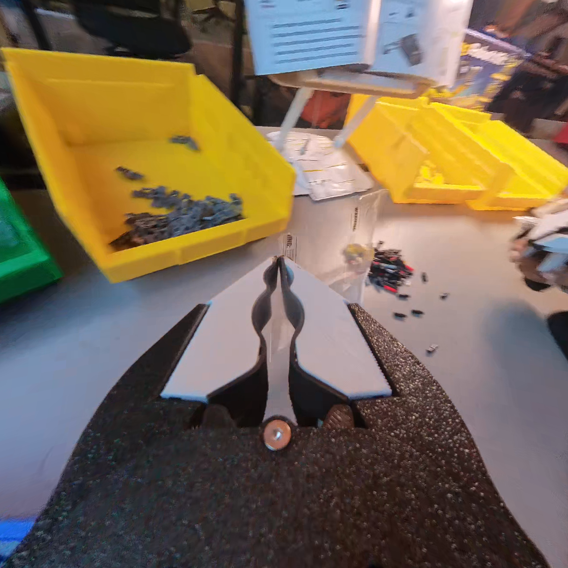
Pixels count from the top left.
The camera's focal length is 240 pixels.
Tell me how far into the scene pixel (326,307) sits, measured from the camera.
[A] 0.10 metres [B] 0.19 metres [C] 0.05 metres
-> A
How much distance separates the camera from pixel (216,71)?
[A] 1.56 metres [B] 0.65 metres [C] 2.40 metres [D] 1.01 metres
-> C
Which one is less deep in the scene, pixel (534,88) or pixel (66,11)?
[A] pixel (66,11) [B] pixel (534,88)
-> A
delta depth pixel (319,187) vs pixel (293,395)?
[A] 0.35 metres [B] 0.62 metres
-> A
